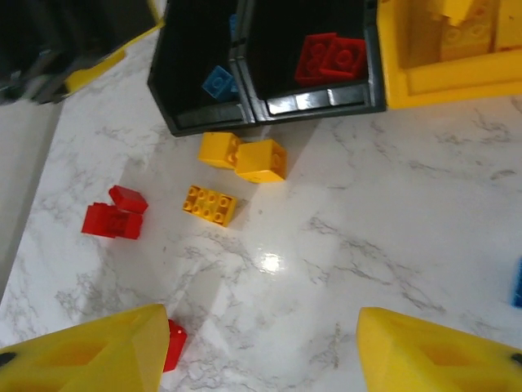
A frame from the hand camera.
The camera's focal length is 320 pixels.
would moving the gripper left put more distance between it and the red lego at [178, 335]? True or false?
false

left or right: the blue lego at [218, 83] position relative to gripper in the image?
left

Starting from the blue lego at [218, 83], which way in the image do you go to reach the red lego at [178, 335]: up or down?
down

